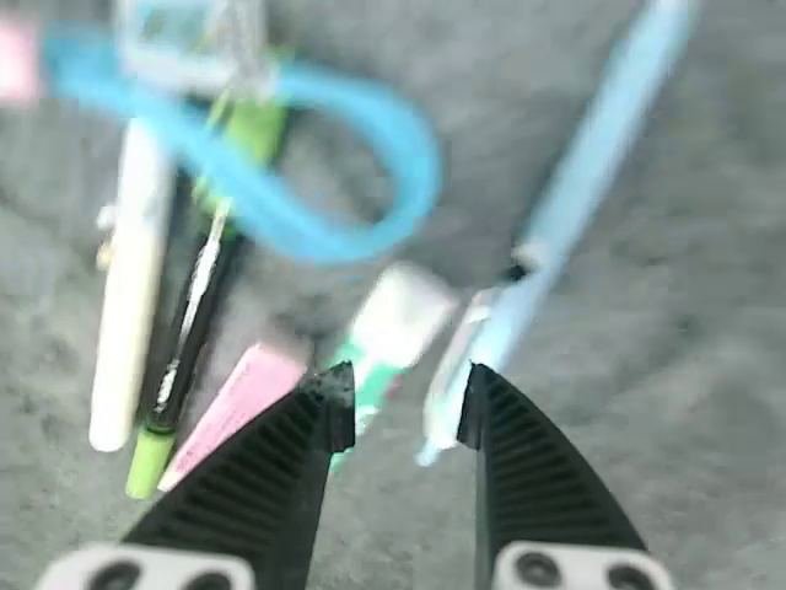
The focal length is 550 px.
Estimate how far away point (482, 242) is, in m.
0.152
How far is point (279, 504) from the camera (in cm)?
8.8
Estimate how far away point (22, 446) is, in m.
0.177
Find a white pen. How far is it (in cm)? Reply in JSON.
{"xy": [128, 307], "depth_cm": 14.8}
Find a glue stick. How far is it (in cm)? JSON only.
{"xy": [386, 326], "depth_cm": 14.6}
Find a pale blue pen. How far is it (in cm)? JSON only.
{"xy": [590, 173], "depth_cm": 14.5}
